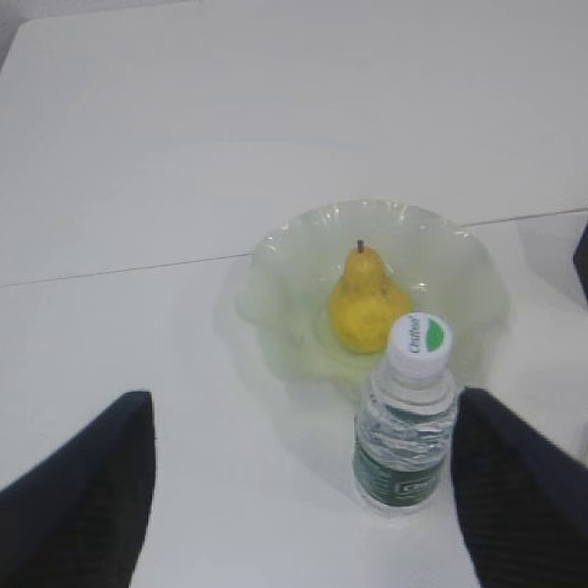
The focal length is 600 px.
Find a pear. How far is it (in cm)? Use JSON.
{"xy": [369, 300], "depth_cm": 47.4}
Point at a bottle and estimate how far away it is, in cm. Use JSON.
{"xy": [404, 422], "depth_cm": 33.3}
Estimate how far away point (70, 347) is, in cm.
54.4
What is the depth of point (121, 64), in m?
0.882
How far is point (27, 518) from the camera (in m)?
0.075
